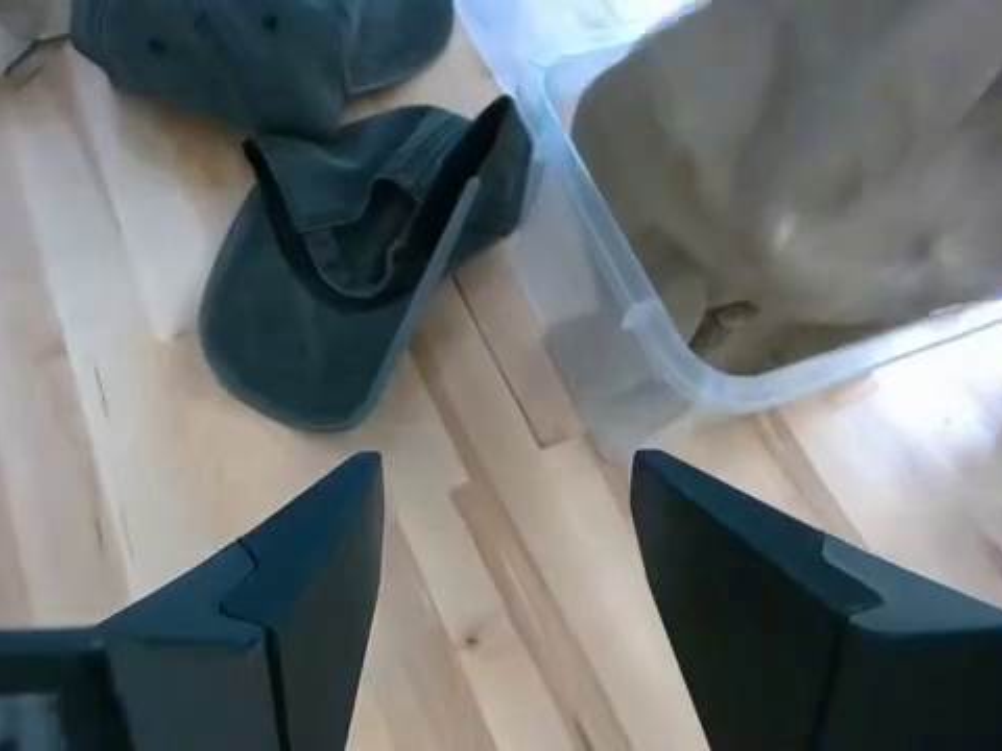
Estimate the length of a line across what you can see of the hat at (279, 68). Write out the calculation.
True size ~ 20.6 cm
Endpoints: (103, 68), (422, 68)
Apparent size = 422 - 103 = 319 px
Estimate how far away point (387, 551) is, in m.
0.351
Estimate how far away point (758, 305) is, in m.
0.297
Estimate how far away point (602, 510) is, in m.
0.371
